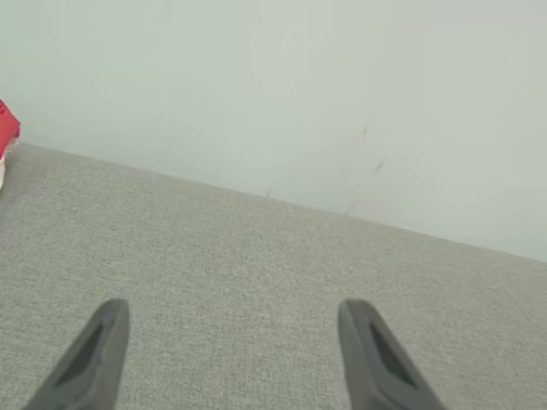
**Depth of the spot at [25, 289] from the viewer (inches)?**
9.9 inches

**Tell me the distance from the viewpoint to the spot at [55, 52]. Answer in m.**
0.540 metres

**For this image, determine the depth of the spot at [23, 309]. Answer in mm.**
239 millimetres

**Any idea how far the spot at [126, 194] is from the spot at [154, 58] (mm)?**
226 millimetres

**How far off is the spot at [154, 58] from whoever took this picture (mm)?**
553 millimetres

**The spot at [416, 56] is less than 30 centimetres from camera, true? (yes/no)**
No

